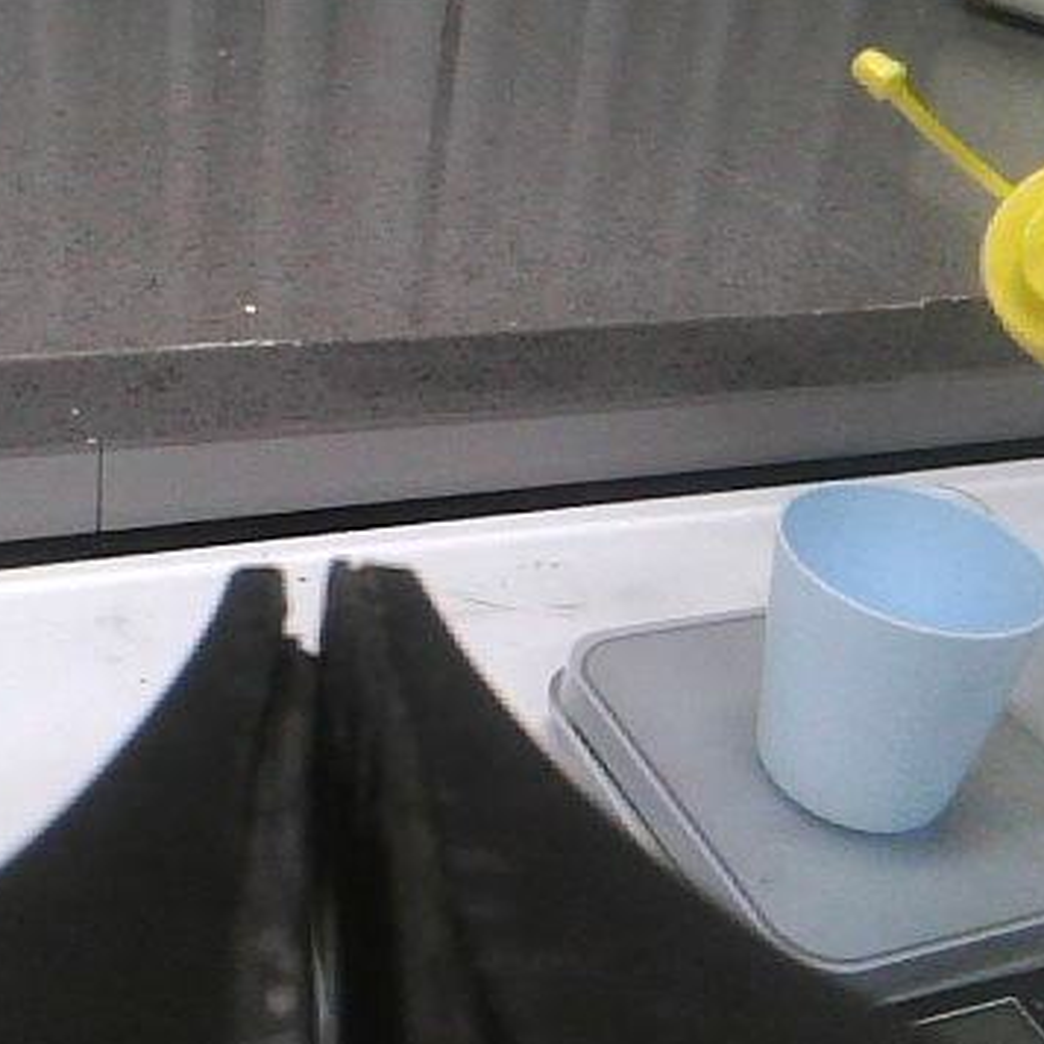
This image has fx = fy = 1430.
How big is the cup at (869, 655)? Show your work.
Actual span ≈ 10.3 cm
Edge pixels: (793, 799), (954, 496)
Apparent span = √((954 − 793)² + (799 − 496)²) = 343 px
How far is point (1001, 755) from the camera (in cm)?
46.5
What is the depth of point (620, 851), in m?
0.077
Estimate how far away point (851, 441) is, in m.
0.694
